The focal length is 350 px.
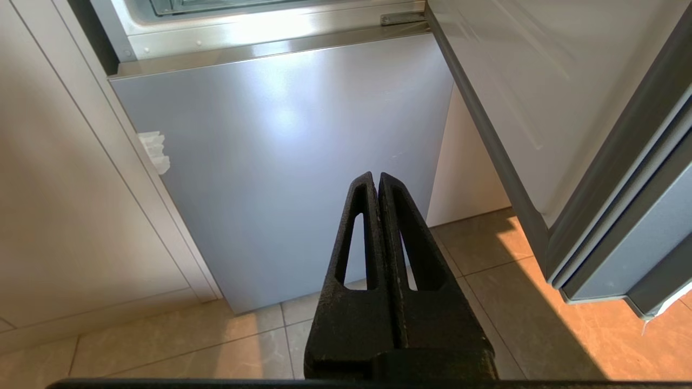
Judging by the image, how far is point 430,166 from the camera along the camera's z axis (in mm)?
890

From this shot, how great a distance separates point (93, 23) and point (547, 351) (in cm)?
131.5

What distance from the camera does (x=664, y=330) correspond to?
3.461 feet

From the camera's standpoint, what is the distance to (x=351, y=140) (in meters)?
0.756

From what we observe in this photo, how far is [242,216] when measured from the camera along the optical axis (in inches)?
32.10

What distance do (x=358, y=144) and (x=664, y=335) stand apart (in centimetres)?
110.7

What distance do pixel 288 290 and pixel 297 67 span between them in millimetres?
709

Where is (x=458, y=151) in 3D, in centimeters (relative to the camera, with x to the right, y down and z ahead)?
(30.8, -11.9, 96.9)

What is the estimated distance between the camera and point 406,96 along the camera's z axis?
0.722 m

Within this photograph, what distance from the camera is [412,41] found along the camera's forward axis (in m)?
0.644

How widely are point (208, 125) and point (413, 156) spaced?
462mm

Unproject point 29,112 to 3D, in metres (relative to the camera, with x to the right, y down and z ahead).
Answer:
(-0.563, -0.145, 0.622)

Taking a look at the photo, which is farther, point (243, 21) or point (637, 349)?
point (637, 349)

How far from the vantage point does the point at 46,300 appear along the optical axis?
0.943 meters

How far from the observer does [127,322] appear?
109.5 centimetres

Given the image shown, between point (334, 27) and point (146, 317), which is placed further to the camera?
point (146, 317)

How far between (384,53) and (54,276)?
3.200 ft

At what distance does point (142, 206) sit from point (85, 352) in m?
0.573

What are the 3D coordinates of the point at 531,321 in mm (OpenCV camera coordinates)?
(569, 395, 1075)

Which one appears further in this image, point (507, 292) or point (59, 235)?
point (507, 292)

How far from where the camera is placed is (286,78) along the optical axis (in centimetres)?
62.2
